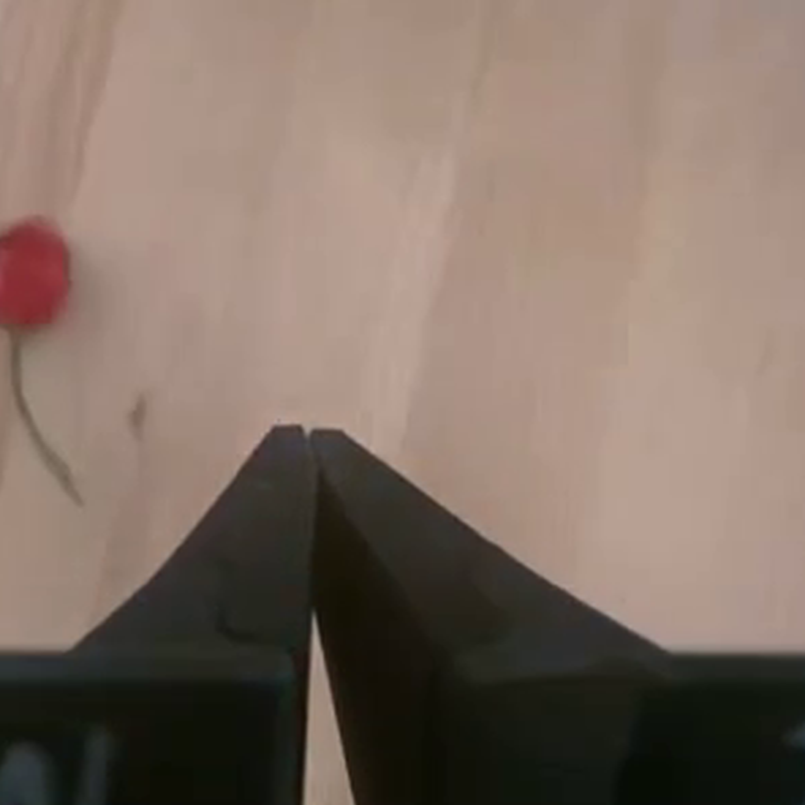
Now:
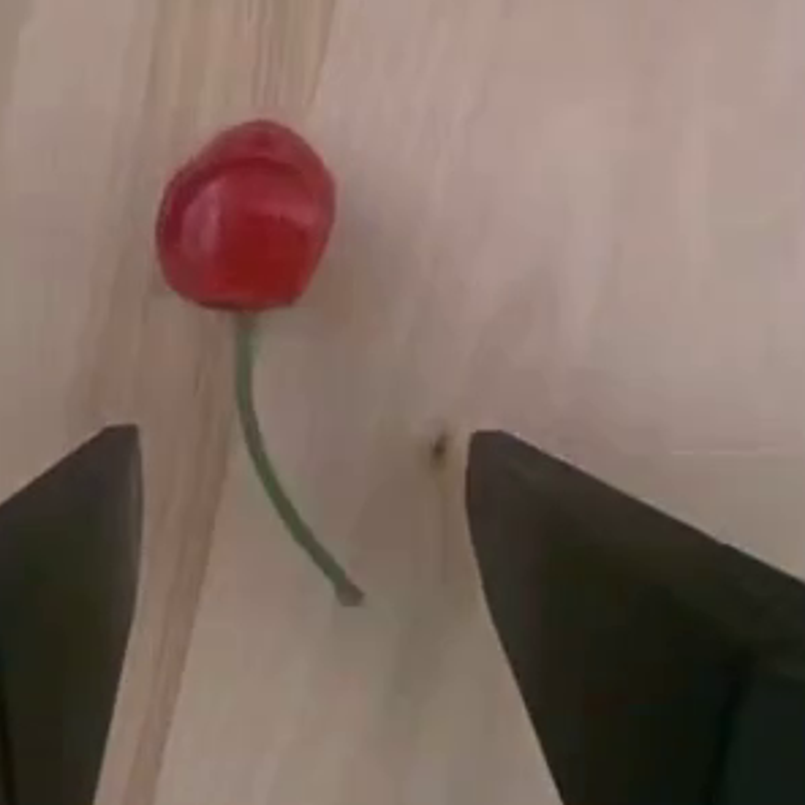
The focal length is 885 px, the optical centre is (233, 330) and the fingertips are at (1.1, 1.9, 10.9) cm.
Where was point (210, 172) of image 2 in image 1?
[0, 247]
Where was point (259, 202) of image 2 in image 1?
[29, 262]
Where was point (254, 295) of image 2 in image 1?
[23, 318]
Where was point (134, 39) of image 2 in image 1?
out of view
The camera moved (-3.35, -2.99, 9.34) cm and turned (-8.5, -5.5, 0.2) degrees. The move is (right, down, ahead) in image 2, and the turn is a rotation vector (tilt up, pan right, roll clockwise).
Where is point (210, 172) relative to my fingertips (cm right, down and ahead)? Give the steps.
Same point in image 1: (0, 247)
Lens distortion: small
Without the rotation = (0, 247) rotated by (8.5, 5.5, -0.2) degrees = (84, 115)
Shift in x = 84 - 210 = -126 px
Pixels from centre = 84 - 233 = -149 px
Depth = (focal length * move right - pixels from centre * move ahead) / shift = (885 * (-3.35) - (-149) * 9.34) / (-126) = (-2964.75 - (-1391.66)) / (-126) = -1573.09 / (-126) = 12.5 cm
Right of the camera = (x - centre x) * depth / focal length = (210 - 233) * 12.5 / 885 = -0.3 cm
Down from the camera = (y - centre y) * depth / focal length = (172 - 330) * 12.5 / 885 = -2.2 cm
Offset = (right, down, depth) - fingertips = (-0.3, -2.2, 12.5) - (1.1, 1.9, 10.9) = (-1.4, -4.1, 1.6) cm
Would the fingertips close on that exact spot? no
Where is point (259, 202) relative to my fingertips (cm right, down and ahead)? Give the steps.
Same point in image 1: (29, 262)
Lens distortion: small
Without the rotation = (29, 262) rotated by (8.5, 5.5, -0.2) degrees = (113, 130)
Shift in x = 113 - 259 = -146 px
Pixels from centre = 113 - 233 = -120 px
Depth = (focal length * move right - pixels from centre * move ahead) / shift = (885 * (-3.35) - (-120) * 9.34) / (-146) = (-2964.75 - (-1120.8)) / (-146) = -1843.95 / (-146) = 12.6 cm
Right of the camera = (x - centre x) * depth / focal length = (259 - 233) * 12.6 / 885 = 0.4 cm
Down from the camera = (y - centre y) * depth / focal length = (202 - 330) * 12.6 / 885 = -1.8 cm
Offset = (right, down, depth) - fingertips = (0.4, -1.8, 12.6) - (1.1, 1.9, 10.9) = (-0.7, -3.7, 1.7) cm
Would the fingertips close on that exact spot? no
